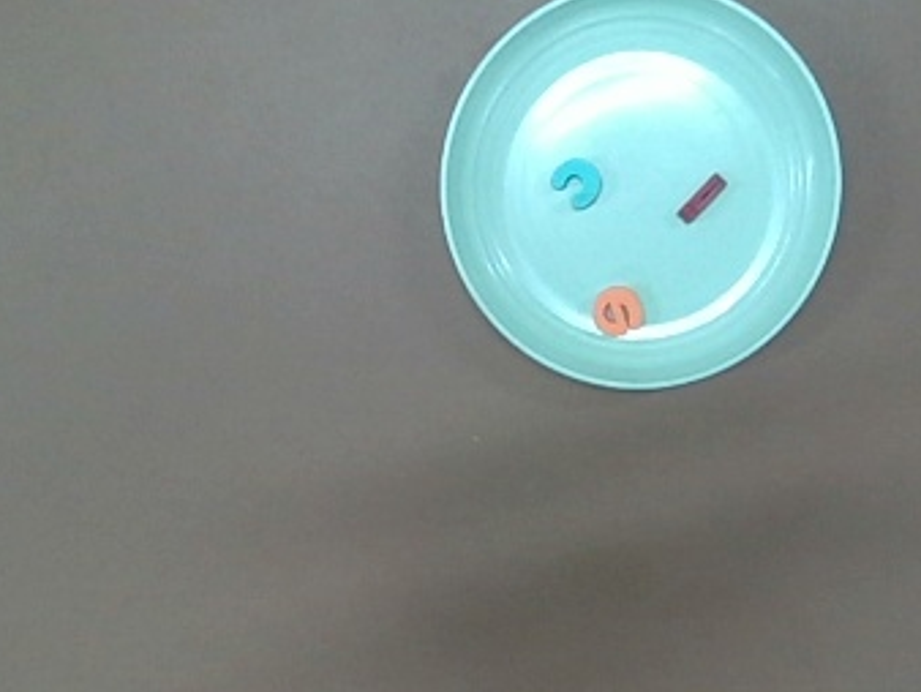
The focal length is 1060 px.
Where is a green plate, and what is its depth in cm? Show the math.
Pixel: (636, 91)
Edges: (549, 366), (732, 1)
Size in pixels = √((732 − 549)² + (366 − 1)²) = 408 px
Physical size ≈ 19.7 cm
Distance = focal length × physical size / size in pixels = 1060 × 19.7 / 408 = 51.2 cm
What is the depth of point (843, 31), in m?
0.525
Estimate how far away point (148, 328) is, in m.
0.563
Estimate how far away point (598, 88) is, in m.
0.527
